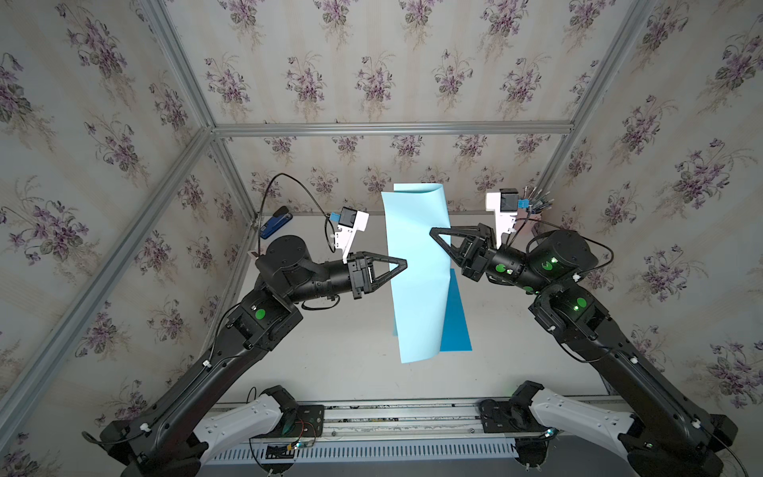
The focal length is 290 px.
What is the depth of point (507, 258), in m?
0.465
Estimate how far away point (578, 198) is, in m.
1.011
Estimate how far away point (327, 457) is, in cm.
70.1
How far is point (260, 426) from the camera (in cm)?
58.3
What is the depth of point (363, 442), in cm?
73.1
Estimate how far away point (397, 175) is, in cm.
113.6
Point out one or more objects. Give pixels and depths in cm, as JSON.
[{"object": "blue black stapler", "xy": [282, 216], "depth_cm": 116.9}, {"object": "aluminium mounting rail", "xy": [459, 421], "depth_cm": 76.1}]
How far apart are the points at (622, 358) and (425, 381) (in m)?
0.512
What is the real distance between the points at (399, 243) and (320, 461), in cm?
58.8
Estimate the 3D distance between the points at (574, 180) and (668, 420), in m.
0.821
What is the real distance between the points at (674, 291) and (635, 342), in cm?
18.3
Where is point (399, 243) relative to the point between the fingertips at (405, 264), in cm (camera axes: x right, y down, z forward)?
-1.1, -3.6, -0.7
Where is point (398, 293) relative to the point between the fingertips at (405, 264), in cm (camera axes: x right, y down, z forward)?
-1.2, 5.0, -0.2
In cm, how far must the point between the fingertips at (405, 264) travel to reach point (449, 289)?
9.2
